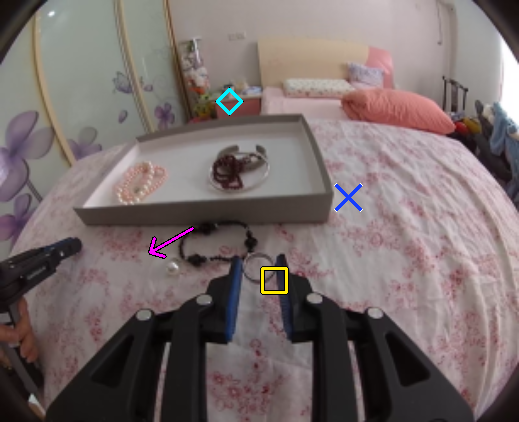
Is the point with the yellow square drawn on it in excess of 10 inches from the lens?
no
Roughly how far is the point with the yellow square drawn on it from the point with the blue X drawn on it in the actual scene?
4.7 inches
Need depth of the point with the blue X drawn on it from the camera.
7.7 inches
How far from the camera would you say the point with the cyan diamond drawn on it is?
66.2 inches
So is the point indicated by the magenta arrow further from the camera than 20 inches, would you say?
no
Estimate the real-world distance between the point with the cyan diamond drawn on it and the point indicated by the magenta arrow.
73.2 inches
